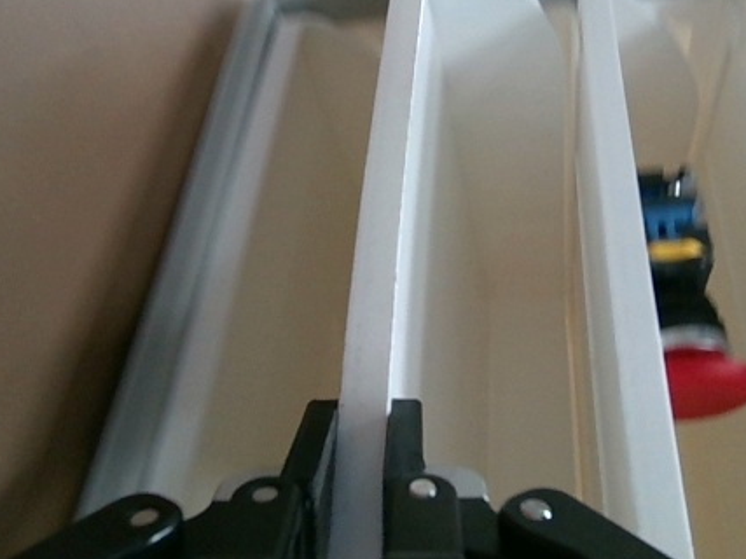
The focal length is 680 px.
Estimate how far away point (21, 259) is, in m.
0.171
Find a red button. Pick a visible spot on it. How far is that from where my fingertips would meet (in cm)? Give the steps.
Where the fingertips would meet: at (363, 440), depth ≈ 16.4 cm
Red button: at (711, 385), depth ≈ 19.2 cm
Ahead = object depth - fingertip depth = 19.2 - 16.4 = 2.8 cm
Right of the fingertips ≈ 9.8 cm
Down from the fingertips ≈ -0.5 cm
Straight-line distance = √(ahead² + right² + down²) = √(2.8² + 9.8² + (-0.5)²) = 10.2 cm
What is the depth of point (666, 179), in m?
0.234
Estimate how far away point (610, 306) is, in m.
0.194
